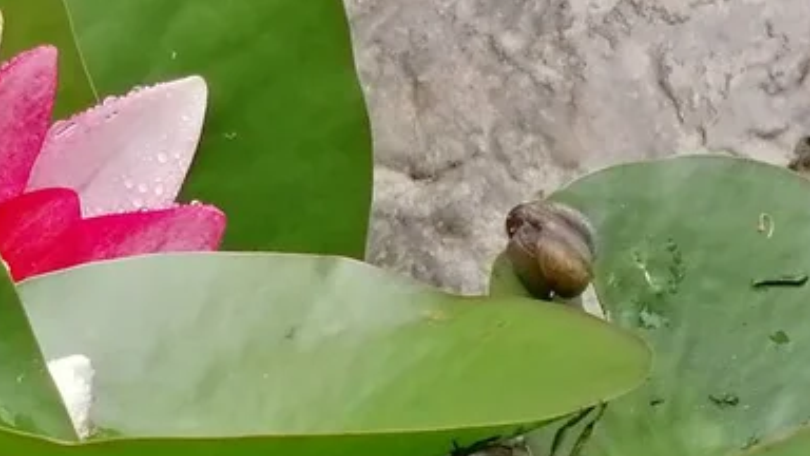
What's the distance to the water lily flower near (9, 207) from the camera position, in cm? Approx. 26 centimetres
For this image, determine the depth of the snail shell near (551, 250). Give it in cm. Approx. 29 centimetres
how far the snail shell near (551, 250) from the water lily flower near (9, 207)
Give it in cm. Approx. 8 centimetres
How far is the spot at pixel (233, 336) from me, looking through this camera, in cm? Approx. 25 centimetres
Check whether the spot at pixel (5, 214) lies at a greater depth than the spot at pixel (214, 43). No
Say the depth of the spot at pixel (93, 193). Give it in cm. Approx. 28 centimetres
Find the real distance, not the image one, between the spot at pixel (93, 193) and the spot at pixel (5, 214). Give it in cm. Approx. 2 centimetres
